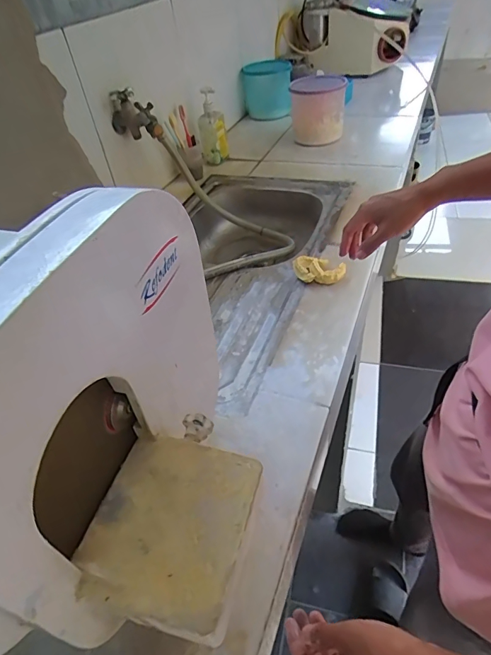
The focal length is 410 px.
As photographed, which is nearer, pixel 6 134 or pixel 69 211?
pixel 69 211

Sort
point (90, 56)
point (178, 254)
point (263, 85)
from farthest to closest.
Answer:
point (263, 85), point (90, 56), point (178, 254)

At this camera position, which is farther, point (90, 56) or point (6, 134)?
point (90, 56)

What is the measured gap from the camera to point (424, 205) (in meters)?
0.543

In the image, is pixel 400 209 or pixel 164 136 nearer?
pixel 400 209

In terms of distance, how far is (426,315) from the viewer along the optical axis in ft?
6.531

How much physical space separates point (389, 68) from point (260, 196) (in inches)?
45.46

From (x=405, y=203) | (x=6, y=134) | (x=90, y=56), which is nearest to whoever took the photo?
(x=405, y=203)

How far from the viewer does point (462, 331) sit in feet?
6.403

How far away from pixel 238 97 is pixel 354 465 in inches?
53.94

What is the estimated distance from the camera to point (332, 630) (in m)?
0.376

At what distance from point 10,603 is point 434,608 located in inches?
22.80

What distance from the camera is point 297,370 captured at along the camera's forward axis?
2.065ft

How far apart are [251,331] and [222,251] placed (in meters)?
0.432

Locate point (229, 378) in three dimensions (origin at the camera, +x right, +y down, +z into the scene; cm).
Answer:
(-2.4, 7.9, 63.5)

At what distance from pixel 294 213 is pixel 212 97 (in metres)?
0.391

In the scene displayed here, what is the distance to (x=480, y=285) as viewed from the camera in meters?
2.002

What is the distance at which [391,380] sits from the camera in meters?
1.608

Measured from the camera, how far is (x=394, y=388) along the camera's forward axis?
5.193ft

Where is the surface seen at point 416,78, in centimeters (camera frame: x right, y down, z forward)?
(75.5, -109.9, 183.0)

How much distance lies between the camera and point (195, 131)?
1166 mm

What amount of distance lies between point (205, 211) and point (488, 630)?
96.7 centimetres

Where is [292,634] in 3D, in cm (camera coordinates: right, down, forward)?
(4.7, 30.4, 40.9)
